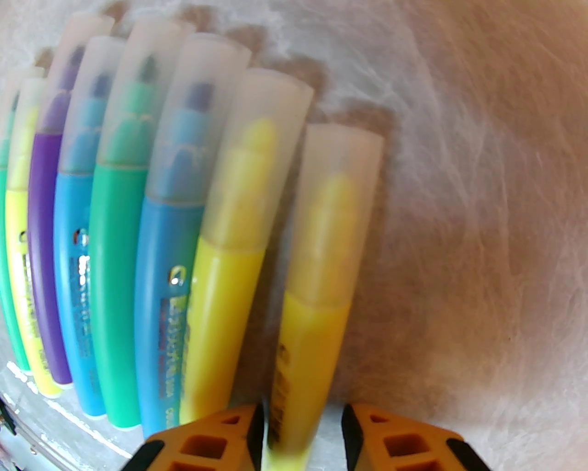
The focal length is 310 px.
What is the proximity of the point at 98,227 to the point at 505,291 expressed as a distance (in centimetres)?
10.7

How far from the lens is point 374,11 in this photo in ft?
0.171

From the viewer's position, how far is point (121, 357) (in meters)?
0.074

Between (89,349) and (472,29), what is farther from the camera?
(89,349)

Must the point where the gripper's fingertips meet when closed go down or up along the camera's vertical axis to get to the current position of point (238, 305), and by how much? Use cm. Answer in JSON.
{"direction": "up", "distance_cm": 3.7}

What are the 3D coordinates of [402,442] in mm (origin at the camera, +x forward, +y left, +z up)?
(69, -29, -52)

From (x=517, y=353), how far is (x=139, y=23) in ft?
0.494

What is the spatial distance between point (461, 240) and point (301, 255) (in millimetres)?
40

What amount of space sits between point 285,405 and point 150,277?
0.044 m

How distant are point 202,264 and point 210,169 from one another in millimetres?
20

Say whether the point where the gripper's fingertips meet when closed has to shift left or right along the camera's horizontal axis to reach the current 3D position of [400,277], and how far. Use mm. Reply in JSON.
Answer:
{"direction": "right", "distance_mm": 23}

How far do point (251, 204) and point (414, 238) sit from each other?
0.124ft

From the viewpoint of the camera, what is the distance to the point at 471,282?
71 mm

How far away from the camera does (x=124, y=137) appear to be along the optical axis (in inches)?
2.25

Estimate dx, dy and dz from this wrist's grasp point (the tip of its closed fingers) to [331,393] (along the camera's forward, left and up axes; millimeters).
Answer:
(-4, -8, 7)

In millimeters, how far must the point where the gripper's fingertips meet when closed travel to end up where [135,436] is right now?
87

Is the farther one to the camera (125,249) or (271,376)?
(271,376)

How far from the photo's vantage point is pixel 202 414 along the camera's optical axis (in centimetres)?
7.5

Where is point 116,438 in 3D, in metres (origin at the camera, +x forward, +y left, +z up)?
(0.112, 0.092, -0.094)

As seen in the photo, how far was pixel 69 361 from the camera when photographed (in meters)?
0.077

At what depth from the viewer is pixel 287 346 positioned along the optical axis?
0.065 metres

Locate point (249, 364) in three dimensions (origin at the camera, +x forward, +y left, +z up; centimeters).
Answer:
(8.5, 1.4, -3.2)

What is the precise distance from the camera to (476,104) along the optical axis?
5.7cm

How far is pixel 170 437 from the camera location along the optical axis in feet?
0.201
